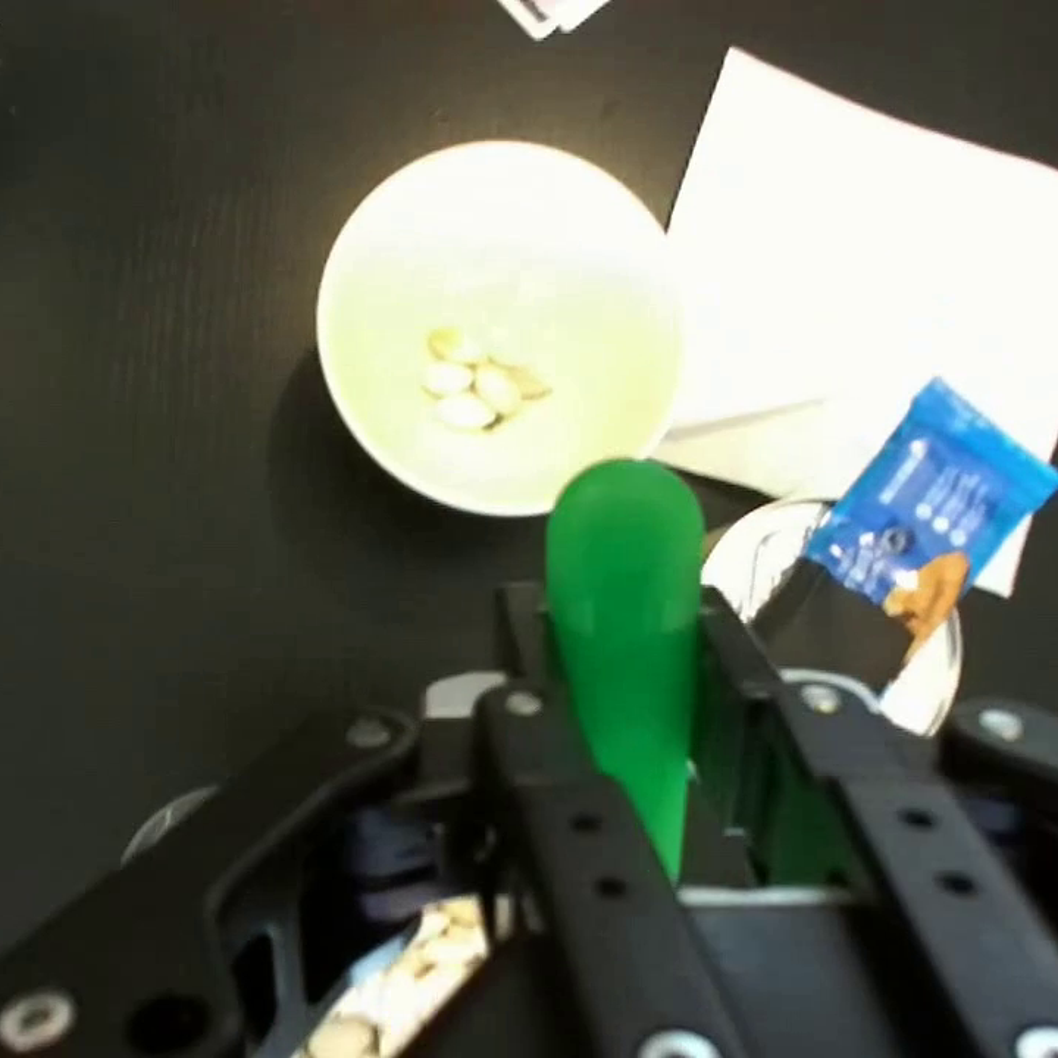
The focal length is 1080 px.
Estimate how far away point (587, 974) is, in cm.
7.7
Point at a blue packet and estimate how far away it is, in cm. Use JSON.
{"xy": [938, 492], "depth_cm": 31.9}
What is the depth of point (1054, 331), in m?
0.412
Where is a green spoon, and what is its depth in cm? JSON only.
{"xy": [625, 544], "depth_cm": 14.7}
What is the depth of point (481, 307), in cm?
37.3
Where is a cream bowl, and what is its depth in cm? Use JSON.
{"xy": [501, 252], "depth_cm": 35.7}
